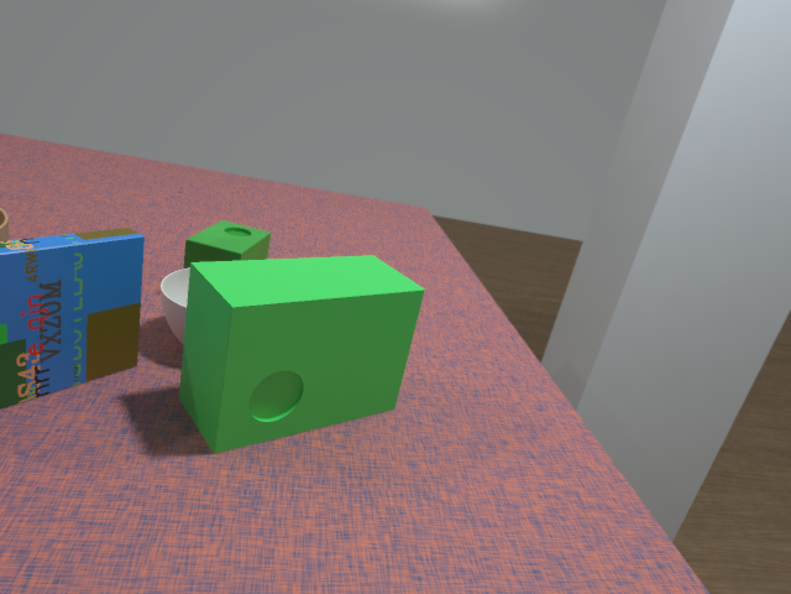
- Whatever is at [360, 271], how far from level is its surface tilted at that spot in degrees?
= 0
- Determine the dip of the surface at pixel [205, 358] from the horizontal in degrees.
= 90
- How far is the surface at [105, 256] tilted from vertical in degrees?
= 0
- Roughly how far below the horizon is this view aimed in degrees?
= 22
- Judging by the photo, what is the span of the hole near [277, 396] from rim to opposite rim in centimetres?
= 3.8
